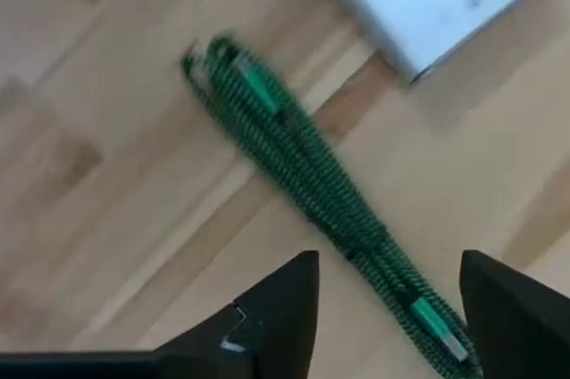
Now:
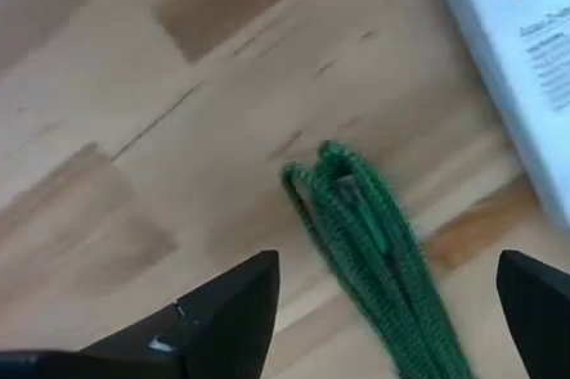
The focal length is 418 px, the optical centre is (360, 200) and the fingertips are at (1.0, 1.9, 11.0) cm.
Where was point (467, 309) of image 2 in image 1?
[361, 166]
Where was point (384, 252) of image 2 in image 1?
[275, 112]
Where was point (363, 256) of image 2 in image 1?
[260, 120]
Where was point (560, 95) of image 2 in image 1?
out of view
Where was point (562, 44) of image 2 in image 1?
out of view
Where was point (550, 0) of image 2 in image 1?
out of view
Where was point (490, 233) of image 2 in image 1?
[364, 102]
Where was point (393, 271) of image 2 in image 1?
[286, 128]
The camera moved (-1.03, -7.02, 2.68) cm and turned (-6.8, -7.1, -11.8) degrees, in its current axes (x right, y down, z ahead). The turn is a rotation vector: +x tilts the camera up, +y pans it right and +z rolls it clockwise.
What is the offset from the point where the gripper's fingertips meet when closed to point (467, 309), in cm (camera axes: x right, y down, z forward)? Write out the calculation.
In image 1: (361, 166)
Lens distortion: small
Without the rotation = (361, 166) rotated by (6.8, 7.1, 11.8) degrees = (426, 121)
Parallax in y = 121 - 309 = -188 px
Pixels from centre = 121 - 200 = -79 px
Depth = (focal length × move down - pixels from centre × move ahead) / parallax = (418 × (-7.02) - (-79) × 2.68) / (-188) = (-2934.36 - (-211.72)) / (-188) = -2722.64 / (-188) = 14.5 cm
Right of the camera = (x - centre x) × depth / focal length = (467 - 360) × 14.5 / 418 = 3.7 cm
Down from the camera = (y - centre y) × depth / focal length = (309 - 200) × 14.5 / 418 = 3.8 cm
From the fingertips = (right, down, depth) - fingertips = (3.7, 3.8, 14.5) - (1.0, 1.9, 11.0) = (2.7, 1.9, 3.5) cm
Would the fingertips close on that exact spot? no
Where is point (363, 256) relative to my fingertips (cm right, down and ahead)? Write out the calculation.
In image 1: (260, 120)
Lens distortion: small
Without the rotation = (260, 120) rotated by (6.8, 7.1, 11.8) degrees = (334, 56)
Parallax in y = 56 - 256 = -200 px
Pixels from centre = 56 - 200 = -144 px
Depth = (focal length × move down - pixels from centre × move ahead) / parallax = (418 × (-7.02) - (-144) × 2.68) / (-200) = (-2934.36 - (-385.92)) / (-200) = -2548.44 / (-200) = 12.7 cm
Right of the camera = (x - centre x) × depth / focal length = (363 - 360) × 12.7 / 418 = 0.1 cm
Down from the camera = (y - centre y) × depth / focal length = (256 - 200) × 12.7 / 418 = 1.7 cm
From the fingertips = (right, down, depth) - fingertips = (0.1, 1.7, 12.7) - (1.0, 1.9, 11.0) = (-0.9, -0.2, 1.7) cm
Would the fingertips close on that exact spot? no
